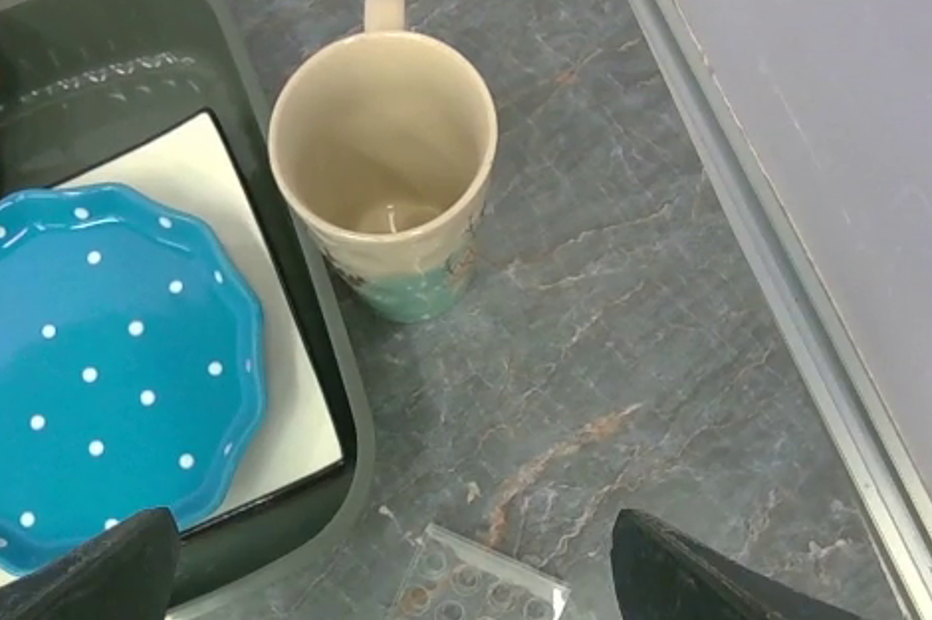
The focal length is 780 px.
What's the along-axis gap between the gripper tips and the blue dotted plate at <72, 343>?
8.1in
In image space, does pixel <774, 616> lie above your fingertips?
no
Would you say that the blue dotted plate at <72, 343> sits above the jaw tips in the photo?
yes
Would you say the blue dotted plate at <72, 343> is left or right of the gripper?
left
